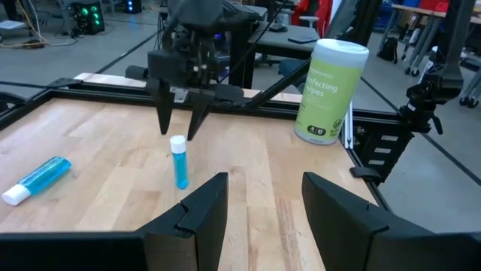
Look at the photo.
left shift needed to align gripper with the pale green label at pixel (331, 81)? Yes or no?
no

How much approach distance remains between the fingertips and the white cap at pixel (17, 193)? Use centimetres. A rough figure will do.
approximately 20 centimetres

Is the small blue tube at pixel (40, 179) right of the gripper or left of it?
left

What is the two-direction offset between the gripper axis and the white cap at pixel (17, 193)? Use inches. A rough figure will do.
left by 13 inches, down by 5 inches

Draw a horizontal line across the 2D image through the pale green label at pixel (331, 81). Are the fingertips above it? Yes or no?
no

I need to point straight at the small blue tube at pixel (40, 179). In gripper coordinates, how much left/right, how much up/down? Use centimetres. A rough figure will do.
left by 32 centimetres, down by 13 centimetres

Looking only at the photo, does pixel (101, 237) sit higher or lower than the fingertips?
lower

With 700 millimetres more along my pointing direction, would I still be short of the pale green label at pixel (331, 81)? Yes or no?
no

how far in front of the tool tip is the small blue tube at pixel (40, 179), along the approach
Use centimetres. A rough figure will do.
approximately 23 centimetres

